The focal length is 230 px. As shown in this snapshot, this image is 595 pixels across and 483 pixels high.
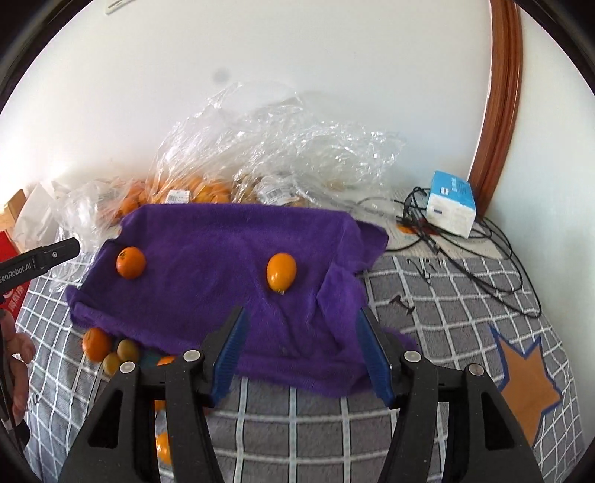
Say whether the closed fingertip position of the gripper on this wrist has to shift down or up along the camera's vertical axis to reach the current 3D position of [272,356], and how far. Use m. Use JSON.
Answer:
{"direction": "down", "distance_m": 0.055}

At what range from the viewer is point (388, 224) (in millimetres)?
340

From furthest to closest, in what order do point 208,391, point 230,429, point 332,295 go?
point 332,295, point 230,429, point 208,391

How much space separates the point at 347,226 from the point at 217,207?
18.0 centimetres

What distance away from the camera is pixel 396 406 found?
0.198 ft

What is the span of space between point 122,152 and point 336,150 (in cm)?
46.3

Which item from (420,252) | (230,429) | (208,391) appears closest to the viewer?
(208,391)

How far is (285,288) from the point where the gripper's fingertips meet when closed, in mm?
105

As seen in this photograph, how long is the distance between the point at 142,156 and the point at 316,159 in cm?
37.5

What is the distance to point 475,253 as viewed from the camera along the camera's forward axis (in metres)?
0.29

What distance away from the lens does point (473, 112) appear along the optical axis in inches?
12.70

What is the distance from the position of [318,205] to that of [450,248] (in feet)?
0.71

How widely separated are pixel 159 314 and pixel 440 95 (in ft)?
1.92

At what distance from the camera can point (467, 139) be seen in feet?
1.21

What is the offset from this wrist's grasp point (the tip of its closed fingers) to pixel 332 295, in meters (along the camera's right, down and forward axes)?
(0.029, 0.006, 0.095)

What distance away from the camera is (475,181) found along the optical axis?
411 millimetres

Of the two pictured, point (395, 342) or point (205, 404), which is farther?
point (395, 342)

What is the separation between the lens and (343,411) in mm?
156

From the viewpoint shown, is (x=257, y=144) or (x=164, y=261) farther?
(x=257, y=144)

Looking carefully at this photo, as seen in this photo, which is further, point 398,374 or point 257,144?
point 257,144

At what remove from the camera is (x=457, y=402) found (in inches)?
2.09

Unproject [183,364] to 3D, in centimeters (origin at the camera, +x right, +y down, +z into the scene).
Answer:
(-4.2, 3.9, 6.6)

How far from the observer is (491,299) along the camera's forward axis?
0.23 meters

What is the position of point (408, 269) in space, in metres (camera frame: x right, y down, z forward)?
(0.134, 0.020, 0.266)

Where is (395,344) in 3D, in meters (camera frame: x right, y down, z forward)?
(0.037, 0.036, 0.080)

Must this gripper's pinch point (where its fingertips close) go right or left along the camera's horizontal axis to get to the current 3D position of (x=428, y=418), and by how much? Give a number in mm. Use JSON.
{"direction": "right", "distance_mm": 34}

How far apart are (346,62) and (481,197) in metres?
0.42
